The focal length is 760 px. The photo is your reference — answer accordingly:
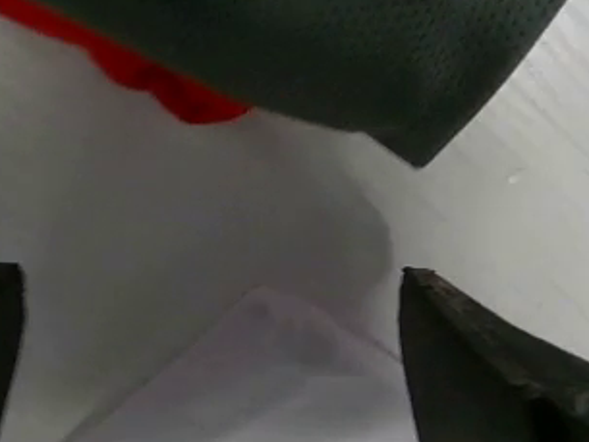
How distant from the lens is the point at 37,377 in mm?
168

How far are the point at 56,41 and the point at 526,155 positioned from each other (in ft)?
0.311

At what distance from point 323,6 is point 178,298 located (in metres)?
0.088

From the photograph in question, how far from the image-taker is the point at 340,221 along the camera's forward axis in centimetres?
15.8

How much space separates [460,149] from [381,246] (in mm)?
26

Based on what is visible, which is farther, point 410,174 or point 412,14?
point 410,174

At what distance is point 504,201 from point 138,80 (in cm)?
8.0

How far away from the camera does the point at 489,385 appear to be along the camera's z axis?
0.318 ft

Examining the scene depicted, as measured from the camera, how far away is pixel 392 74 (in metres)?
0.098

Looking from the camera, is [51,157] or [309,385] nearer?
[51,157]

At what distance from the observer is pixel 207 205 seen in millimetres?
154

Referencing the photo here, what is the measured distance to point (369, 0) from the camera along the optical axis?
0.299 ft

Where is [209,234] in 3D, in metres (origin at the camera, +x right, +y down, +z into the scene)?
(-0.018, 0.003, 0.157)

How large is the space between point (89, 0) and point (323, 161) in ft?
0.224

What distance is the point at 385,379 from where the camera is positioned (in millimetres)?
178

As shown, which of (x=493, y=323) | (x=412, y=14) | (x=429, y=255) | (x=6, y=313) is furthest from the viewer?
(x=429, y=255)

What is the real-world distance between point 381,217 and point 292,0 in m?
0.076

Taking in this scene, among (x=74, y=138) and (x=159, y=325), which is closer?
(x=74, y=138)

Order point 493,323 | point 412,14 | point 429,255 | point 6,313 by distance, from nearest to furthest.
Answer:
point 412,14
point 493,323
point 6,313
point 429,255

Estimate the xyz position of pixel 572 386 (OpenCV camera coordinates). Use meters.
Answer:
(0.031, 0.019, 0.089)

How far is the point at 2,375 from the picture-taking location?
135 mm

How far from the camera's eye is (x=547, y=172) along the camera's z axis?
0.159 meters

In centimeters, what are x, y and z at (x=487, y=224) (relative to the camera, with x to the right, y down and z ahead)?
(4.0, 0.1, 16.3)
